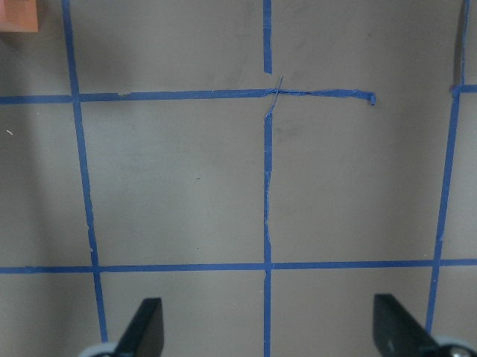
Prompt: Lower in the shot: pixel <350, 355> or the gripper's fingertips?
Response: pixel <350, 355>

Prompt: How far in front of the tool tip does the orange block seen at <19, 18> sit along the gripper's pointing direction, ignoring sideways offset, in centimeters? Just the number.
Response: 24.7

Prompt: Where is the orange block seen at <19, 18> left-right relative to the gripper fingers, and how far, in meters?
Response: left: 0.263

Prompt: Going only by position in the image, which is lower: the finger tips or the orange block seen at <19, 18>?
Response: the finger tips

